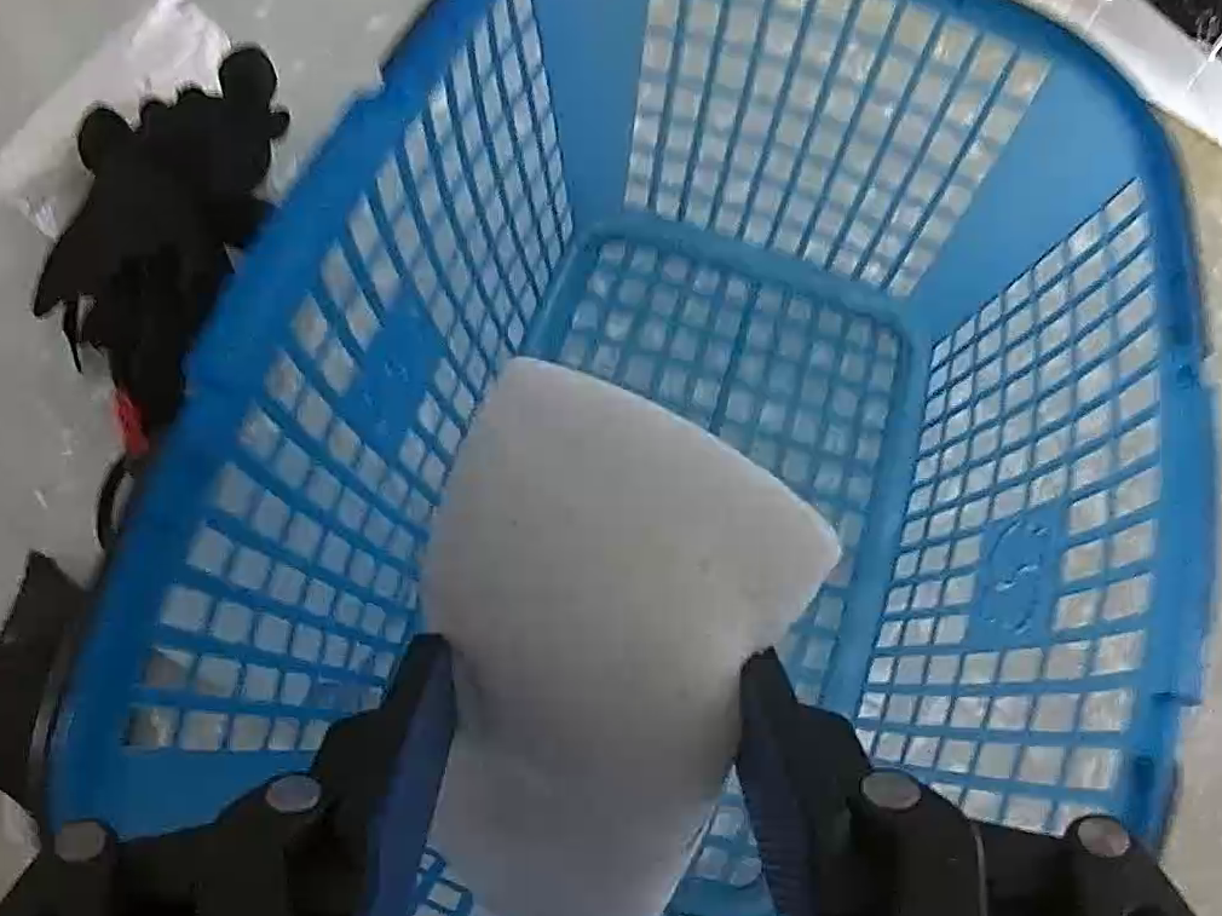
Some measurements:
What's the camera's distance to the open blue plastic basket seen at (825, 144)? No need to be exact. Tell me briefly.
About 8 inches.
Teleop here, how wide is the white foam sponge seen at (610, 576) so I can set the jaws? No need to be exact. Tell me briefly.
Looks like 2 inches.
